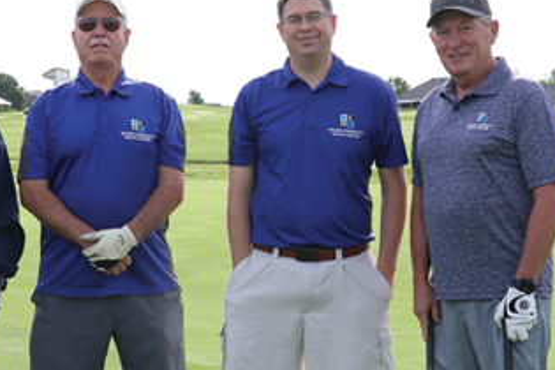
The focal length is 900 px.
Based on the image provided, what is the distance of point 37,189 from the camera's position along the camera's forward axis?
12.8 ft

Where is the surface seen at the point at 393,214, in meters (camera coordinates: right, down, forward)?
(0.51, 0.13, 4.03)

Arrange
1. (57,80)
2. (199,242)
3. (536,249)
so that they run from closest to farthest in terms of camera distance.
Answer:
(536,249)
(57,80)
(199,242)

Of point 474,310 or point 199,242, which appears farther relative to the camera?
point 199,242

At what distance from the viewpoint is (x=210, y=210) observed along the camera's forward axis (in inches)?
599

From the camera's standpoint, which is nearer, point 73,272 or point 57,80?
point 73,272

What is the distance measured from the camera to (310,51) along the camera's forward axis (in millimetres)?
3901

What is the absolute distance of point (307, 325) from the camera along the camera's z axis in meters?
3.88

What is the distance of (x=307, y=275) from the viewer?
384 centimetres

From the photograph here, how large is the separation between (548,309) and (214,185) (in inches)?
686

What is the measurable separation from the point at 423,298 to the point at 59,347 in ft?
5.34

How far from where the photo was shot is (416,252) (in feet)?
13.2

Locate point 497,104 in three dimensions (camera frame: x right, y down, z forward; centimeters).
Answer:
(87, -32, 373)

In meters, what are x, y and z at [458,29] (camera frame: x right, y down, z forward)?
(0.74, -0.64, 3.85)

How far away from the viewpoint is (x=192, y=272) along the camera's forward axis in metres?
10.6

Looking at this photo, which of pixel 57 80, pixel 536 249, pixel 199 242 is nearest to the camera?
pixel 536 249

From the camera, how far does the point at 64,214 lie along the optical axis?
3.86 m

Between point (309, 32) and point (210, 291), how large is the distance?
6.25 meters

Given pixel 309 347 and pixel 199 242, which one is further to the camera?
pixel 199 242

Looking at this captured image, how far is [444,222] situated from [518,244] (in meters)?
0.30

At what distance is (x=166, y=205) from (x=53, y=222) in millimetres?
506

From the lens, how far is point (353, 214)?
3.89m
